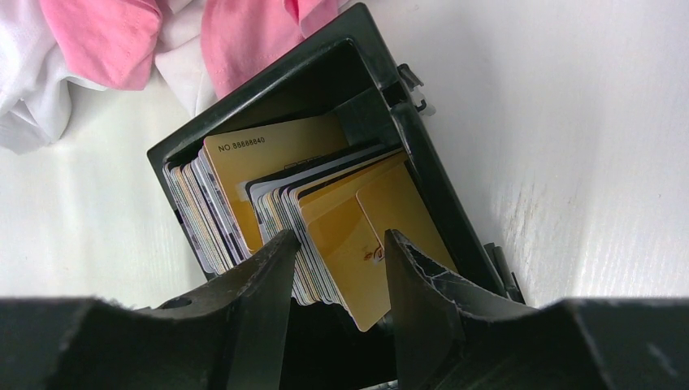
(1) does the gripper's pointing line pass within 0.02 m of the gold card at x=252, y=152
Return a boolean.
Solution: False
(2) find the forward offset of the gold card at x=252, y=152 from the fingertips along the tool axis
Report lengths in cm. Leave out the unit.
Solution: 3.9
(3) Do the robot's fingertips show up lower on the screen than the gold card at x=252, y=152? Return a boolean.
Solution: True
